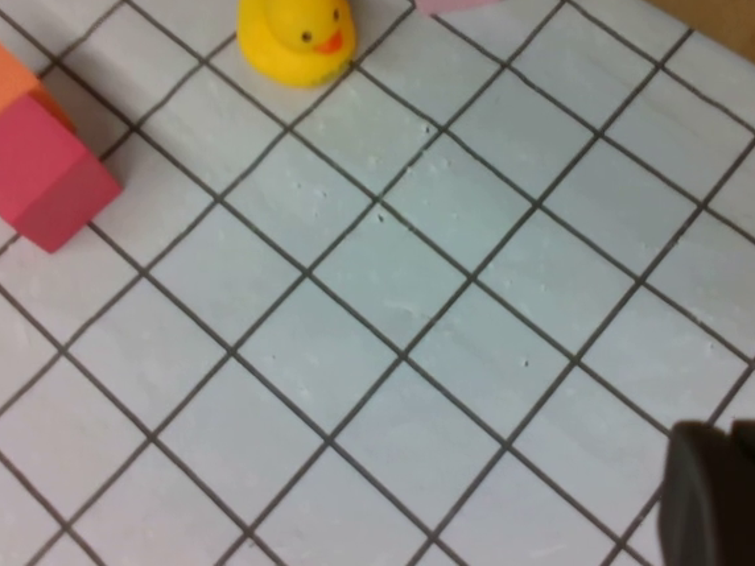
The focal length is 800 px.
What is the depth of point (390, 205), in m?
0.310
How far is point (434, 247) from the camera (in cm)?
30.4
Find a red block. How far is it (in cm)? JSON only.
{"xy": [48, 186], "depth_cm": 28.0}
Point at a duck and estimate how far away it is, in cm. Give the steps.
Pixel: (295, 17)
Edge pixels: (236, 27), (354, 27)
Size in pixels = 354 - 236 = 118 px
Actual size ≈ 4.7 cm
Depth = focal length · actual size / size in pixels = 800 · 4.7 / 118 = 31.9 cm
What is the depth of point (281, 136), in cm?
32.1
